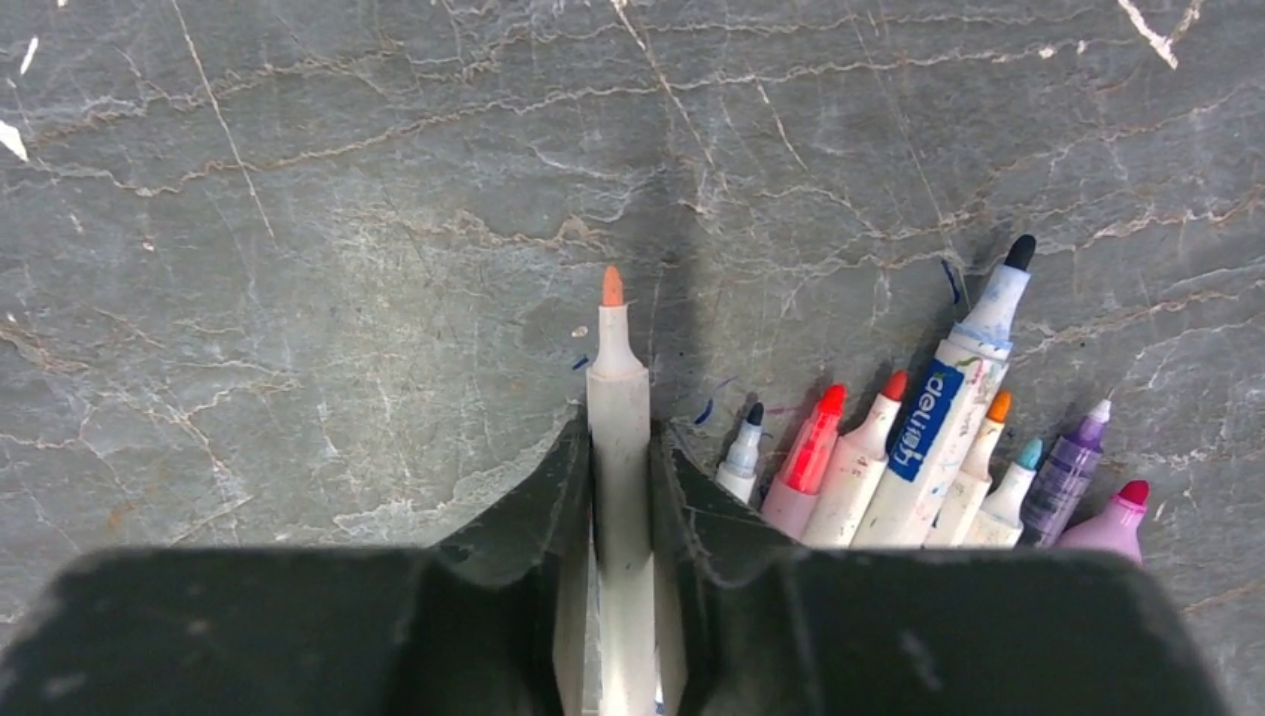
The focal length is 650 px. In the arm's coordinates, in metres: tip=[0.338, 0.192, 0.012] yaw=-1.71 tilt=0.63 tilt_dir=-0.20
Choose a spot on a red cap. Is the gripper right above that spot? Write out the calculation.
Red cap: at (1135, 491)
Where the gripper would land: (622, 432)
Offset right in the image ≈ 0.125 m
Offset up in the image ≈ -0.016 m
Image right, in the arm's axes = (cos(yaw), sin(yaw)) = (cos(-1.71), sin(-1.71)) = (-0.139, -0.990)
Image up, in the arm's axes = (-sin(yaw), cos(yaw)) = (0.990, -0.139)
Move = offset right × image right + offset up × image up = 0.125 × (-0.139, -0.990) + (-0.016) × (0.990, -0.139) = (-0.033, -0.122) m
New position = tip + move = (0.338, 0.192) + (-0.033, -0.122) = (0.305, 0.070) m
Distance to move = √((-0.033)² + (-0.122)²) = 0.126 m
Lined up (within 0.02 m)? 0.126 ≥ 0.02, so no
